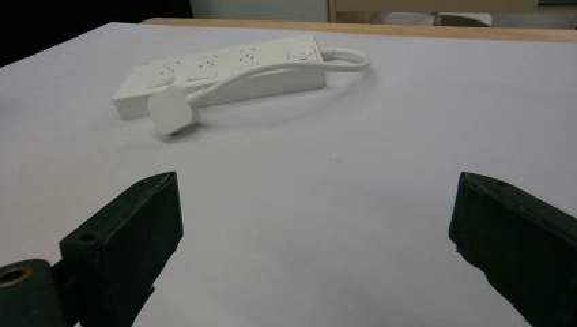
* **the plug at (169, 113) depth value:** 10.0 inches.
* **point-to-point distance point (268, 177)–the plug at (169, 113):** 4.4 inches.
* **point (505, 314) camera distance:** 4.9 inches.
